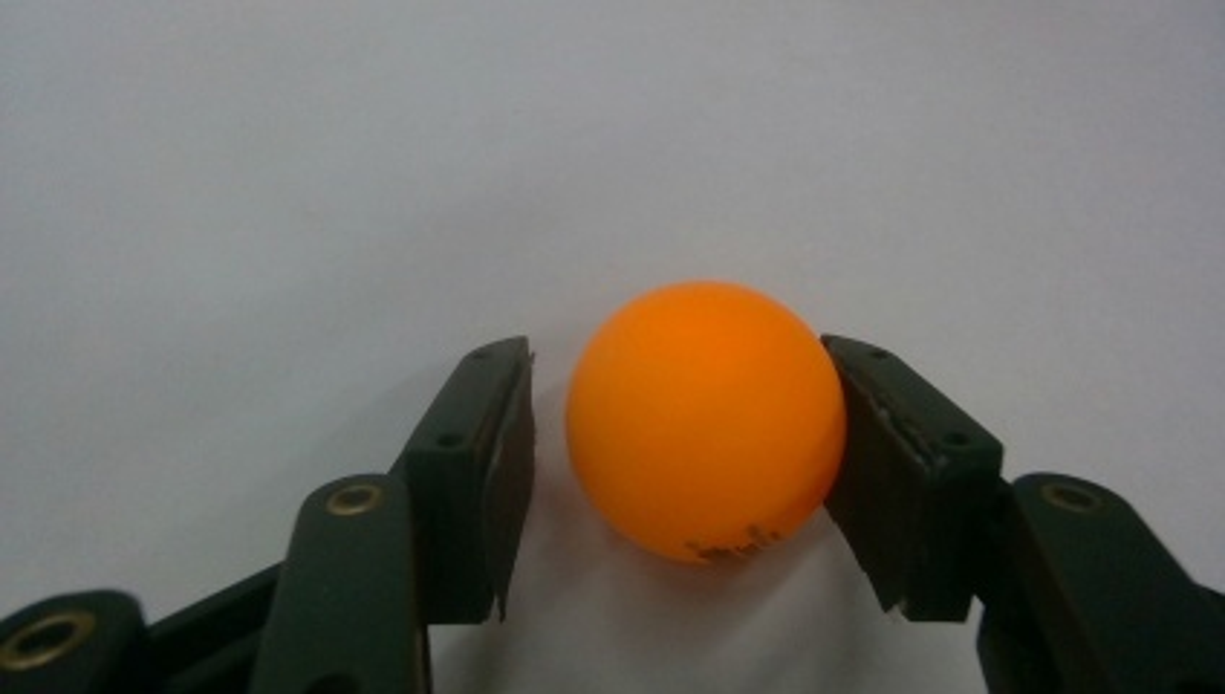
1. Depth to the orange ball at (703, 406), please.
7.0 cm
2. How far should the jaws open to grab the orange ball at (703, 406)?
3.3 cm
